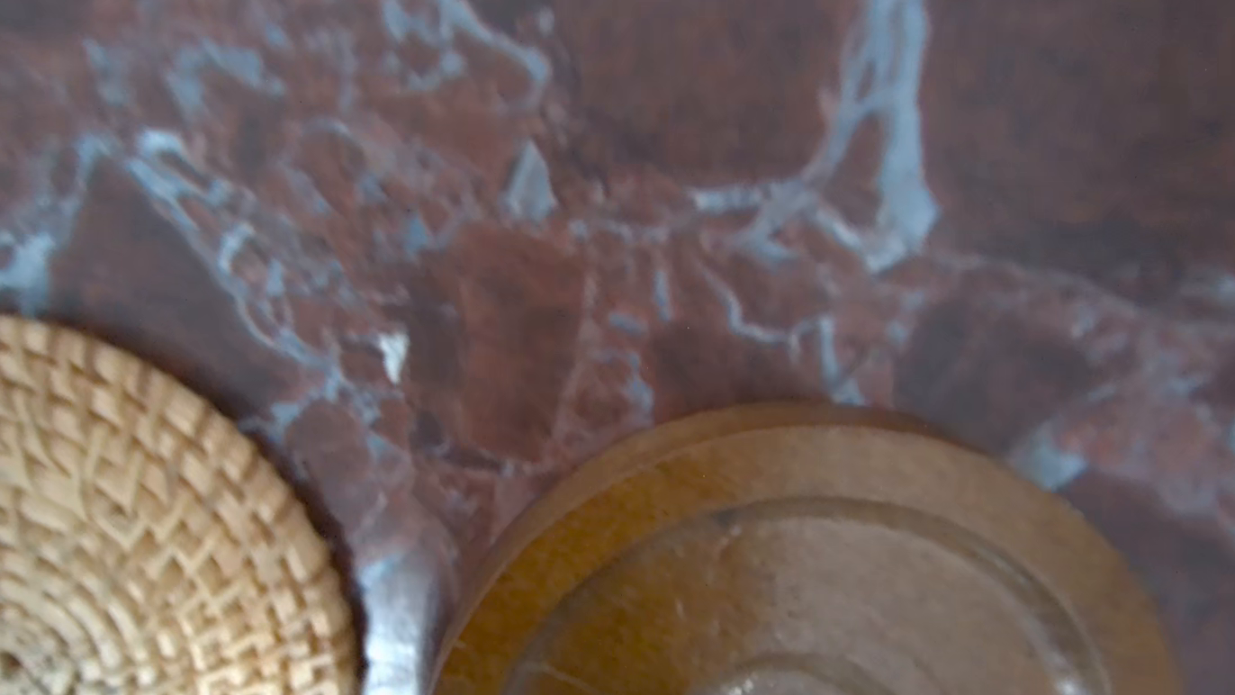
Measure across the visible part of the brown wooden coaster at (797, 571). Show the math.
True size ≈ 9.8 cm
Edge pixels: (444, 665), (1172, 665)
Size in the image = 1172 − 444 = 728 px
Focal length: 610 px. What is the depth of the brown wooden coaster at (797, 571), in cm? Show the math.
Depth = focal length × true size / size in the image = 610 × 9.8 / 728 = 8.2 cm
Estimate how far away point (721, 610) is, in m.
0.085
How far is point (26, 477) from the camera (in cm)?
8.9
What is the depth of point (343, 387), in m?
0.090
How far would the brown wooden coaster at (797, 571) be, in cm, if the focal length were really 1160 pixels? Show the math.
Depth = focal length × true size / size in the image = 1160 × 9.8 / 728 = 15.6 cm
